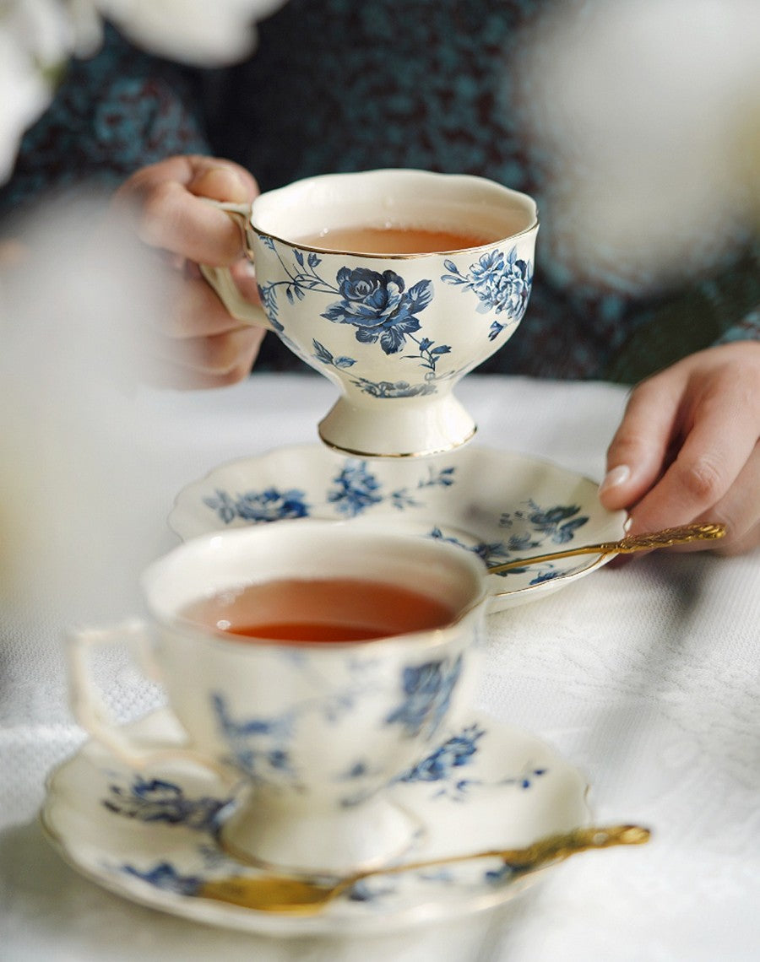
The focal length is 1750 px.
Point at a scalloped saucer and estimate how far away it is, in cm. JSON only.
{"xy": [191, 802], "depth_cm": 49.7}
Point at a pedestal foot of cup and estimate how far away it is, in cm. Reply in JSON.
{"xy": [317, 836], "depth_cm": 47.4}
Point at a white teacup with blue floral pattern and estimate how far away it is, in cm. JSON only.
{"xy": [299, 693], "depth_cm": 44.2}
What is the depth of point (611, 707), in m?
0.574
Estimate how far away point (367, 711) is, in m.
0.448
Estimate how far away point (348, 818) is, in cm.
47.6
